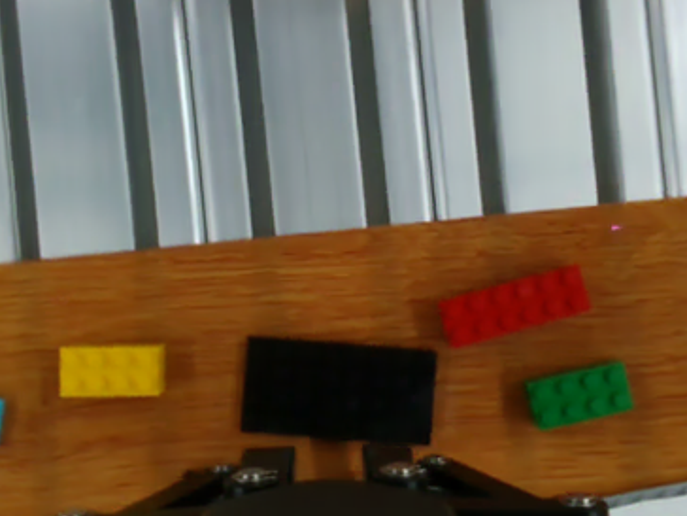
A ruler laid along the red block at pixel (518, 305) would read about 4.8 cm.
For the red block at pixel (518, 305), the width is 1.6 cm.
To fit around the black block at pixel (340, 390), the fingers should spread 3.2 cm.
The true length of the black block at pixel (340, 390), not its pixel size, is 6.4 cm.
